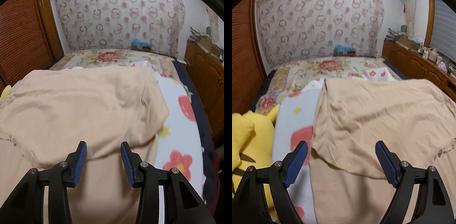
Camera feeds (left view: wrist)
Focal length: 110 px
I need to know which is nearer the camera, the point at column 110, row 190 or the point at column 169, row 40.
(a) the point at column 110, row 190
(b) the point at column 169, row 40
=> a
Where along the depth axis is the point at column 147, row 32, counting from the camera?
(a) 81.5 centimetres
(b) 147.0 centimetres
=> b
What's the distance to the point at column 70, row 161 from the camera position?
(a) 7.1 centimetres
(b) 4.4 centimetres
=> a
